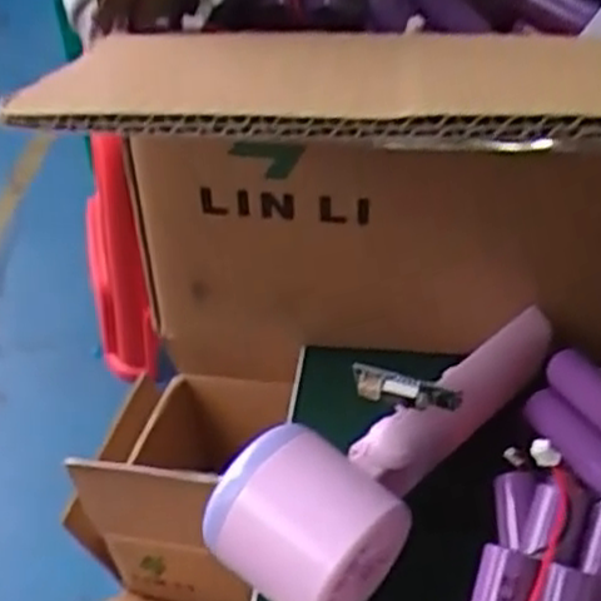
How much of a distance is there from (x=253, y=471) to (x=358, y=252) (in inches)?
4.40

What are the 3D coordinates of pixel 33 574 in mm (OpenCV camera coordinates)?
(-330, 338, 1147)

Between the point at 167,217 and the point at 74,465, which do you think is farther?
the point at 74,465

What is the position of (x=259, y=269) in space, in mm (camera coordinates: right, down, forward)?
(-18, -13, 404)

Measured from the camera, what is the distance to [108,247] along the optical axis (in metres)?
1.20

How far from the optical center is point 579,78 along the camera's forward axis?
1.026 ft

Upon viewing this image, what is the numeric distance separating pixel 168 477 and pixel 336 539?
501mm

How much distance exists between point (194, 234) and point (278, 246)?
0.04m

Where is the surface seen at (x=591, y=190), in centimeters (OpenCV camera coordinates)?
(10.6, -4.0, 33.5)

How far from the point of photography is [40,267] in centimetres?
144.0

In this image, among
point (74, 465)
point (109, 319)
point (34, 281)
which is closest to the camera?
point (74, 465)

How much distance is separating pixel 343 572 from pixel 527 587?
5.8 cm

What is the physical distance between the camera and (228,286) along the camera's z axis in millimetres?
412

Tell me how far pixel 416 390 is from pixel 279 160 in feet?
0.33

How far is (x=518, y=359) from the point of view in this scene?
0.39 metres

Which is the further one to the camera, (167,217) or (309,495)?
(167,217)

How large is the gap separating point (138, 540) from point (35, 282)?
2.240 ft

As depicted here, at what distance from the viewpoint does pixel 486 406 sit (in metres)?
0.39

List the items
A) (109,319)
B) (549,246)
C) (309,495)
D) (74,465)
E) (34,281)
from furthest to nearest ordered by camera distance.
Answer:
(34,281), (109,319), (74,465), (549,246), (309,495)

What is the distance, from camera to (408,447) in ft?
1.12

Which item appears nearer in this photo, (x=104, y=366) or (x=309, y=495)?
(x=309, y=495)

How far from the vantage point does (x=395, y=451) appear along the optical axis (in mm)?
340

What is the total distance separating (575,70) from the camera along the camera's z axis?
31.0cm
